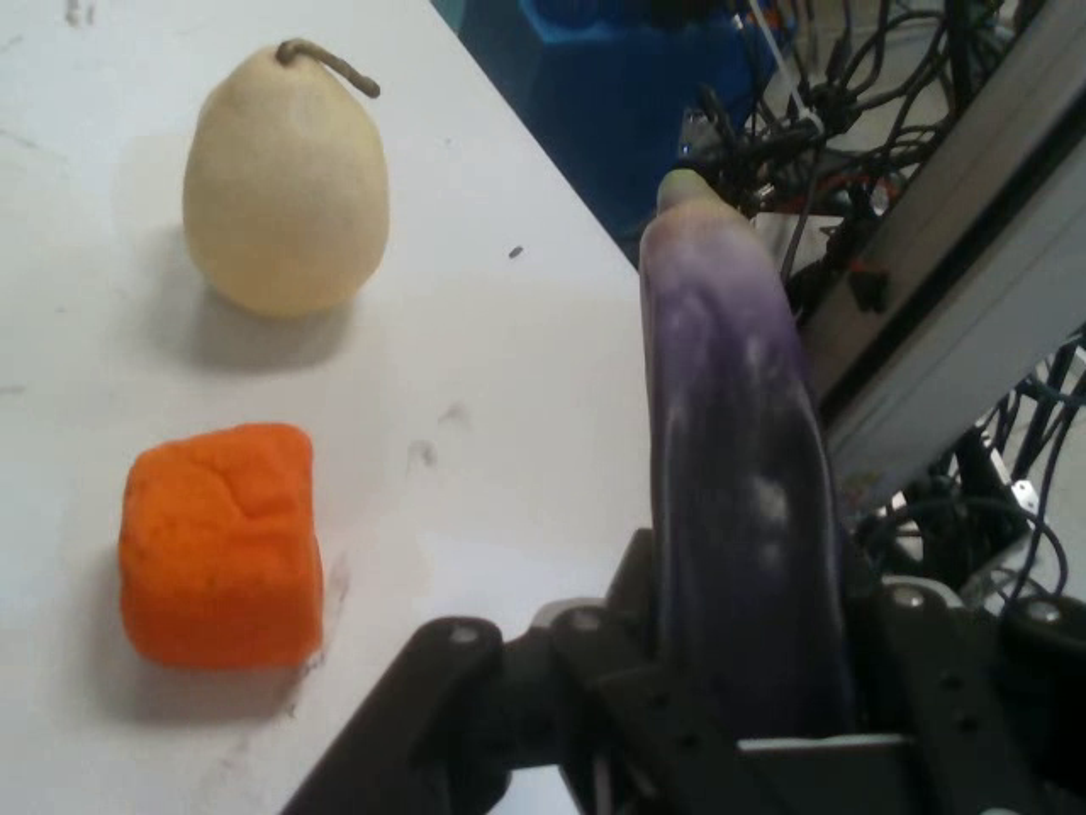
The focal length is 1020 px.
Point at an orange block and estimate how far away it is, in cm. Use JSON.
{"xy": [219, 542], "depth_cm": 25.3}
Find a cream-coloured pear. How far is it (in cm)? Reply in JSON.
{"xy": [285, 179], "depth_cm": 30.5}
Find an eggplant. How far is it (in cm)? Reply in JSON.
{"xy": [737, 476], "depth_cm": 16.0}
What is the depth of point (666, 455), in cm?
16.6
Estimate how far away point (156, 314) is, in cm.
34.6
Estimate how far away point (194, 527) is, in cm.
25.3
